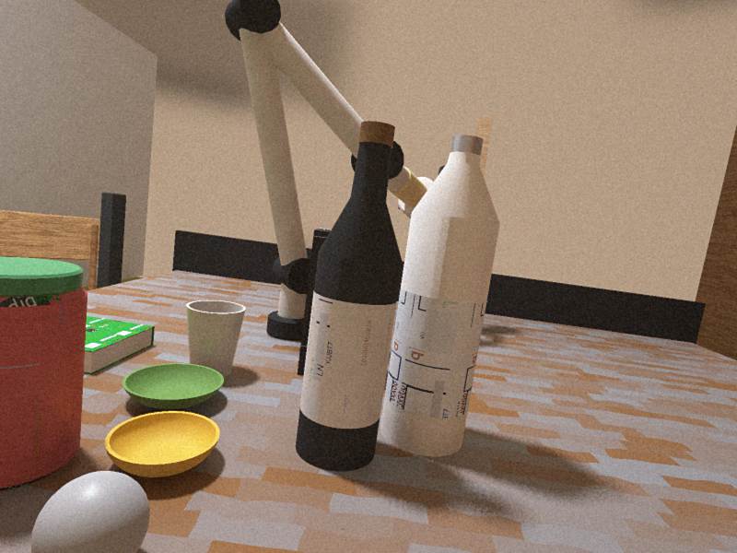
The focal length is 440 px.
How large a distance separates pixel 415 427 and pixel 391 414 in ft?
0.097

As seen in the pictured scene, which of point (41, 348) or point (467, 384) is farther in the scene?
point (467, 384)

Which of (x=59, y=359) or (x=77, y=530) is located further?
(x=59, y=359)

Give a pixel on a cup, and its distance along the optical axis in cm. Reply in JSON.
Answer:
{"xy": [214, 333], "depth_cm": 52.4}

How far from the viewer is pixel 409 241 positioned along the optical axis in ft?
1.425

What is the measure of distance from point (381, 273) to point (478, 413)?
281mm

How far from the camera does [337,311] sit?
36.4 centimetres

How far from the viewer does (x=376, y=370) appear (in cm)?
38.0

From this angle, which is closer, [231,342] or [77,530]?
[77,530]

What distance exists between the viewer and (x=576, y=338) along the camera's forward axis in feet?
3.498

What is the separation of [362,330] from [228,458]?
162 mm

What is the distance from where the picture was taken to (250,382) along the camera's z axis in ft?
1.781

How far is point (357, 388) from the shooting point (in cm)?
37.3

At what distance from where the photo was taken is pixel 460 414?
0.432 meters

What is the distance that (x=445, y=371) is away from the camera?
0.415 metres

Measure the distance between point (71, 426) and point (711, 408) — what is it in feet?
2.772

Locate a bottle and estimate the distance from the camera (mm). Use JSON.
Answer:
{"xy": [441, 307], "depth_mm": 408}

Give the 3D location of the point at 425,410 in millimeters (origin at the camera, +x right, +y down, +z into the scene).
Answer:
(55, 129, 421)

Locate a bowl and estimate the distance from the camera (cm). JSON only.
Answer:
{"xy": [172, 385], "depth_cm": 49.5}

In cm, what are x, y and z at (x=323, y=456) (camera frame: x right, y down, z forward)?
(-3.9, 15.7, 38.0)
